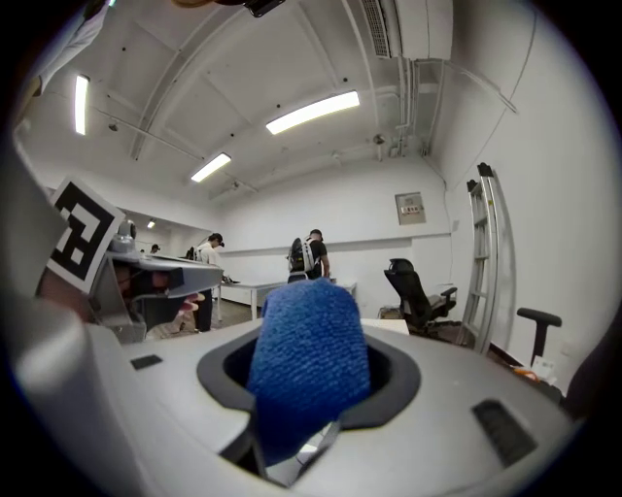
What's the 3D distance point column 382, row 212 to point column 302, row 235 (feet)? 5.3
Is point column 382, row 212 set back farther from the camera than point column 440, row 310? yes
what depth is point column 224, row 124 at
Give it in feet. 6.5
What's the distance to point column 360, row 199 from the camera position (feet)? 8.6
